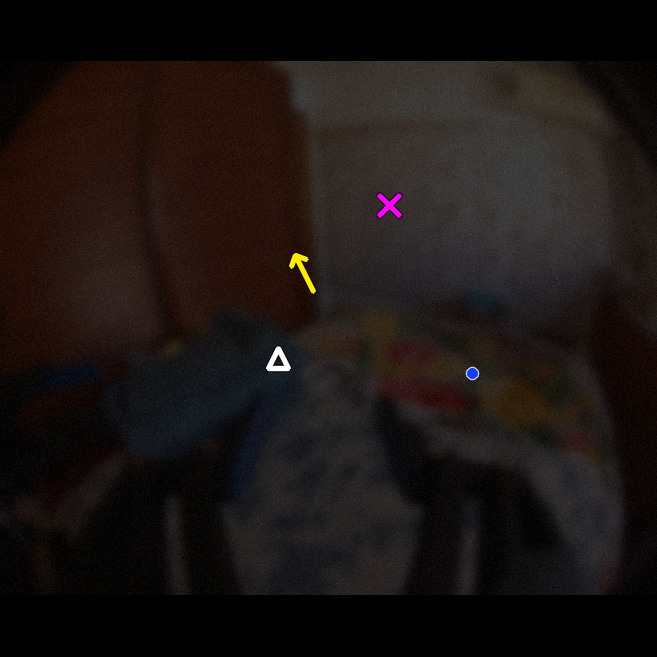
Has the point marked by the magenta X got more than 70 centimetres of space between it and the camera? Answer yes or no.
Yes
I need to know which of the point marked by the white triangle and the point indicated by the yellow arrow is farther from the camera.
Looks like the point indicated by the yellow arrow.
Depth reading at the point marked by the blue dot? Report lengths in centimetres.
That's 84.3 centimetres.
